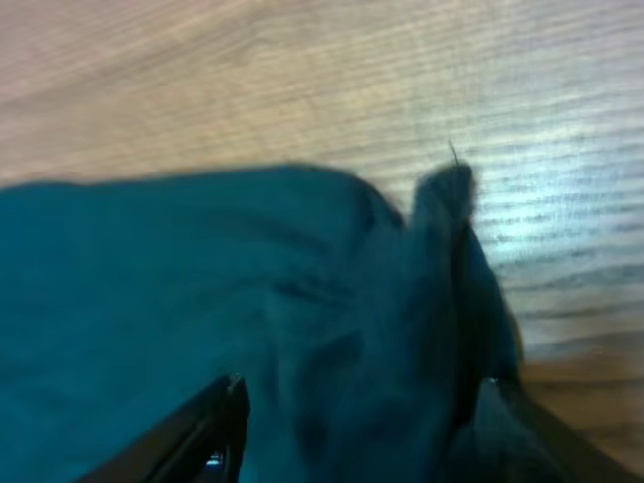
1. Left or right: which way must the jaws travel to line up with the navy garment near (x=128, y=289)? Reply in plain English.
To reach the navy garment near (x=128, y=289), the hand has to go left.
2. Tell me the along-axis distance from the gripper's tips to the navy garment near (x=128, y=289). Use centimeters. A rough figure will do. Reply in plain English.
Only counting the approach direction, the navy garment near (x=128, y=289) is forward of the fingertip plane by 7 cm.
